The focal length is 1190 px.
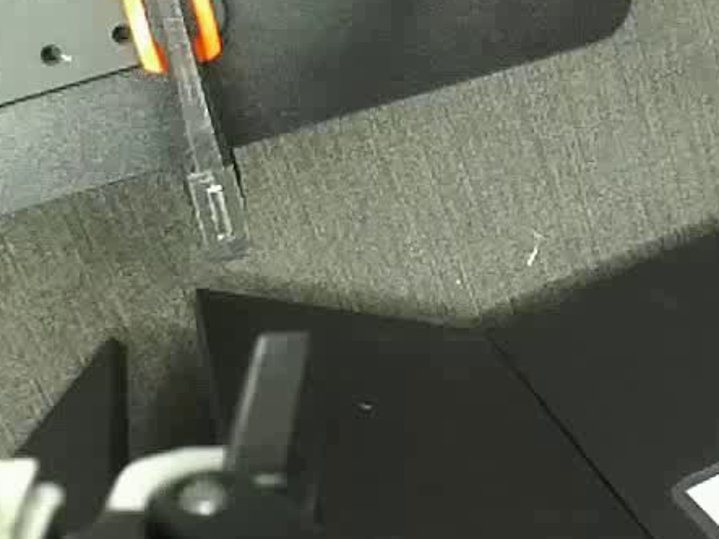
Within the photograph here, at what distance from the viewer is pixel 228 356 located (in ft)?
3.73

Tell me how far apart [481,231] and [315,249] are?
195mm

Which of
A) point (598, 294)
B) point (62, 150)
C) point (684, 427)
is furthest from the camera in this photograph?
point (598, 294)

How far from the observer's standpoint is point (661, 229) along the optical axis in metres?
1.42

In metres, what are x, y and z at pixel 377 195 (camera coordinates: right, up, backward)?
(0.021, 0.084, -1.357)

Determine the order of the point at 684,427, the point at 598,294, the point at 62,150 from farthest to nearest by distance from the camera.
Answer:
the point at 598,294, the point at 684,427, the point at 62,150

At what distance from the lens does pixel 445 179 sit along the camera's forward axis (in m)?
1.36

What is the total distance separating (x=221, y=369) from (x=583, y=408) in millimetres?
339

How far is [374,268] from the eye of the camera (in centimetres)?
137.6

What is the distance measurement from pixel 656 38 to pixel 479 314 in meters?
0.38

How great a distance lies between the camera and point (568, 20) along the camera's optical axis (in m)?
0.51

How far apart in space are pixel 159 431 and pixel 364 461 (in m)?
0.47

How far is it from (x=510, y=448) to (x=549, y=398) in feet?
0.38

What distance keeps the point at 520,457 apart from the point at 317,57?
626 millimetres

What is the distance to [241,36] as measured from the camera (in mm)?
491

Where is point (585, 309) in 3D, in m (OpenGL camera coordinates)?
(0.255, -0.045, -1.330)

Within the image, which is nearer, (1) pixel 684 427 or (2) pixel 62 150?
(2) pixel 62 150

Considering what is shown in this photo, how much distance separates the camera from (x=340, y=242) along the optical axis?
136.2 cm

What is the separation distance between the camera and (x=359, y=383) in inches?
45.49

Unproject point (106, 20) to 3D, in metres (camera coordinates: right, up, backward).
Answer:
(-0.099, 0.099, -0.477)

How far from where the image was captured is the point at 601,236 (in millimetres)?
1410

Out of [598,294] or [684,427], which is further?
[598,294]
